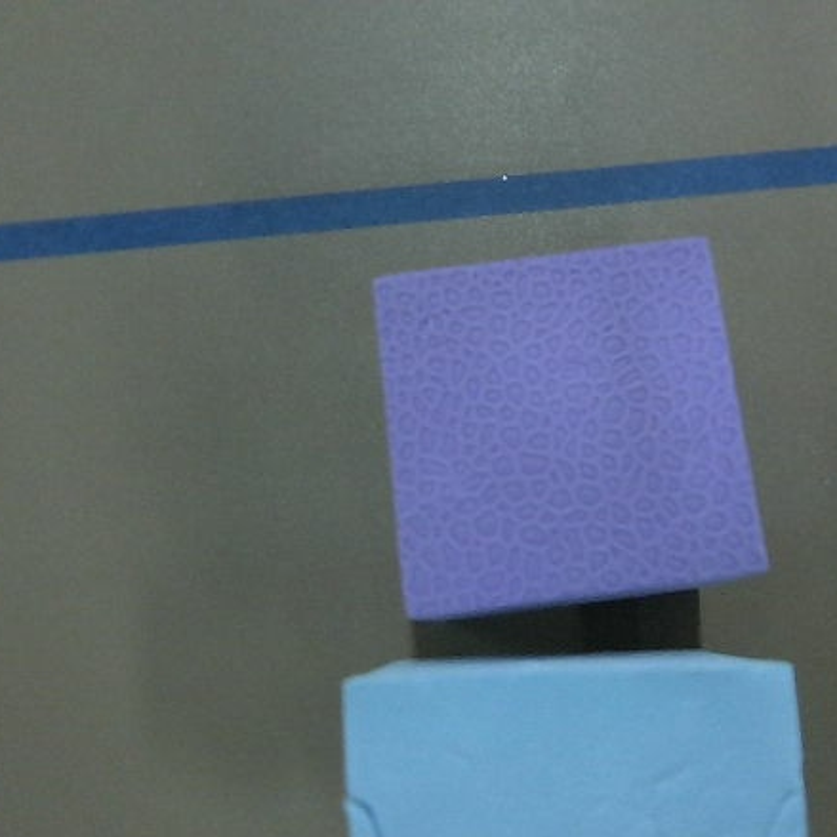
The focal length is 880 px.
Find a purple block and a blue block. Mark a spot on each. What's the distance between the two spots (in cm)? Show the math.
Purple block: pixel (557, 429), depth ≈ 14.9 cm
Blue block: pixel (572, 780), depth ≈ 12.6 cm
Gap in the image plane ≈ 5.1 cm
Depth gap = 14.9 − 12.6 = 2.3 cm
Straight-line distance = √(gap in the image plane² + depth gap²) = √(5.1² + 2.3²) = 5.6 cm
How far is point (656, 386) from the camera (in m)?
0.15
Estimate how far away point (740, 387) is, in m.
0.21
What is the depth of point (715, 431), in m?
0.15
